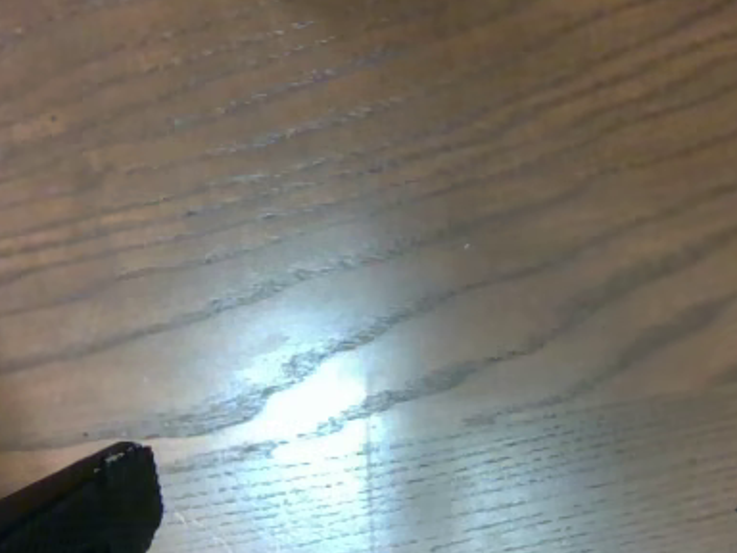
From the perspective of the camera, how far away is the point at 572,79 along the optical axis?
0.520 ft

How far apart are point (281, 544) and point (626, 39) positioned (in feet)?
0.648

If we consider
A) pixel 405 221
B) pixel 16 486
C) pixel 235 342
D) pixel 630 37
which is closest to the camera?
pixel 630 37

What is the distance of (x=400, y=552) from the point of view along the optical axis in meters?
0.221

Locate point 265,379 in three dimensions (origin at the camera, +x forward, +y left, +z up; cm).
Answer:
(20.2, 3.2, -3.2)

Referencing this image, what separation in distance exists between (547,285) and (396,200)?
0.051m

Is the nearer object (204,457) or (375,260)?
(375,260)

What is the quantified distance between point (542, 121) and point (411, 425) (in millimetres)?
103

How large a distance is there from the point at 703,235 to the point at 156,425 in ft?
0.594

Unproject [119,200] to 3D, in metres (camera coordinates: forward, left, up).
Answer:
(0.187, 0.070, 0.022)

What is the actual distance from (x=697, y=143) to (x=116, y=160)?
0.528ft

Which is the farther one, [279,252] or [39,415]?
[39,415]

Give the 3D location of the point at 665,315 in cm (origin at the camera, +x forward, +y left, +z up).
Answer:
(17.8, -8.9, -1.2)

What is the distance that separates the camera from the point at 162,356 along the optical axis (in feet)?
0.668

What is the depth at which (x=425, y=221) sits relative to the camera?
0.178 meters

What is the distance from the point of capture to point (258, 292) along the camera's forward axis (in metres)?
0.192

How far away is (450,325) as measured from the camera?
7.40 inches

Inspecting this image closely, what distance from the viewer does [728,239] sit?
0.550 feet

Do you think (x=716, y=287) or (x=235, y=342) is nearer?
(x=716, y=287)

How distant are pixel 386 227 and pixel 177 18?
0.252 ft

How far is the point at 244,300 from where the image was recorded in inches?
7.61

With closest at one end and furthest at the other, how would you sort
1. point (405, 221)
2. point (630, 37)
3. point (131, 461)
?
point (131, 461) → point (630, 37) → point (405, 221)

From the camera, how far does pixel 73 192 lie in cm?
18.8
